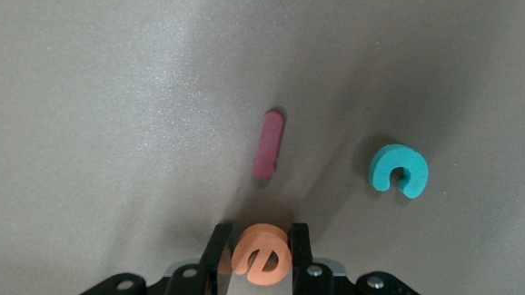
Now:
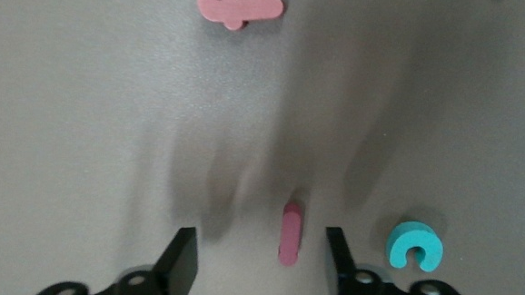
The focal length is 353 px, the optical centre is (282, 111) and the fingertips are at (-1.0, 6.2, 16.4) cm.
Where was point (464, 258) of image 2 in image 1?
[448, 191]
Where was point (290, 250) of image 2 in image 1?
[267, 159]
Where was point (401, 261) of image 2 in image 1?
[385, 183]
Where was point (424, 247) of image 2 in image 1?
[409, 168]
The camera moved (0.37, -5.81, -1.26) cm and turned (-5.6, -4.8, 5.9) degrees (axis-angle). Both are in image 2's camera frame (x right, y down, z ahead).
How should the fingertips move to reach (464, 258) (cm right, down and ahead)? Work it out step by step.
In image 1: (448, 191)
Lens distortion: small
Without the rotation = (448, 191) rotated by (5.6, 4.8, -5.9) degrees = (489, 139)
Shift in y = 139 - 258 = -119 px
Pixels from centre = 139 - 111 = 28 px
Depth = (focal length * move down - pixels from centre * move ahead) / shift = (353 * (-5.81) - 28 * (-1.26)) / (-119) = (-2050.93 - (-35.28)) / (-119) = -2015.65 / (-119) = 16.9 cm
Right of the camera = (x - centre x) * depth / focal length = (464 - 282) * 16.9 / 353 = 8.7 cm
Down from the camera = (y - centre y) * depth / focal length = (258 - 111) * 16.9 / 353 = 7.0 cm
From the fingertips = (right, down, depth) - fingertips = (8.7, 7.0, 16.9) - (-1.0, 6.2, 16.4) = (9.7, 0.8, 0.5) cm
Would the fingertips close on that exact spot? no
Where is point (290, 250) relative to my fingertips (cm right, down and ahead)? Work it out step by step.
In image 1: (267, 159)
Lens distortion: small
Without the rotation = (267, 159) rotated by (5.6, 4.8, -5.9) degrees = (300, 124)
Shift in y = 124 - 250 = -126 px
Pixels from centre = 124 - 111 = 13 px
Depth = (focal length * move down - pixels from centre * move ahead) / shift = (353 * (-5.81) - 13 * (-1.26)) / (-126) = (-2050.93 - (-16.38)) / (-126) = -2034.55 / (-126) = 16.1 cm
Right of the camera = (x - centre x) * depth / focal length = (290 - 282) * 16.1 / 353 = 0.4 cm
Down from the camera = (y - centre y) * depth / focal length = (250 - 111) * 16.1 / 353 = 6.3 cm
From the fingertips = (right, down, depth) - fingertips = (0.4, 6.3, 16.1) - (-1.0, 6.2, 16.4) = (1.4, 0.1, -0.3) cm
Would the fingertips close on that exact spot? yes
